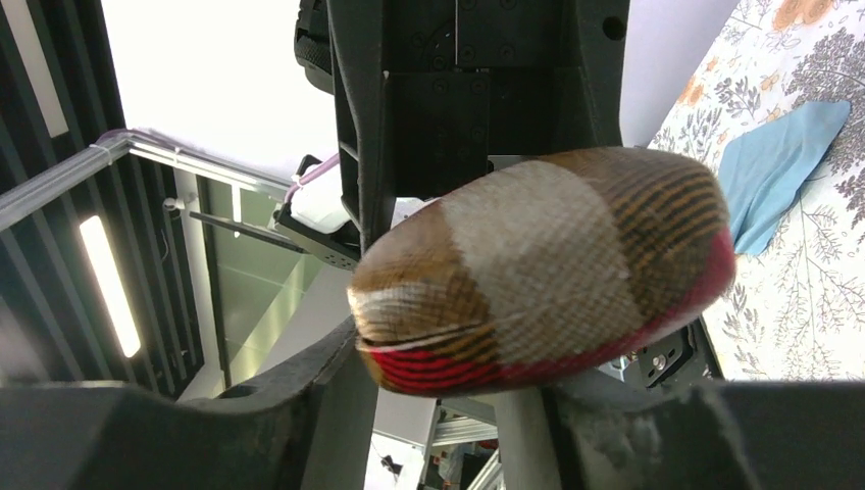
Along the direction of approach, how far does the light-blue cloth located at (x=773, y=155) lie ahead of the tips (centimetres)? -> 22.3 cm
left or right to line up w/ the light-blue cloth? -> right
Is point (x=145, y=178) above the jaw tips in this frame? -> yes
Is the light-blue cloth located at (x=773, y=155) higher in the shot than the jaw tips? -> yes
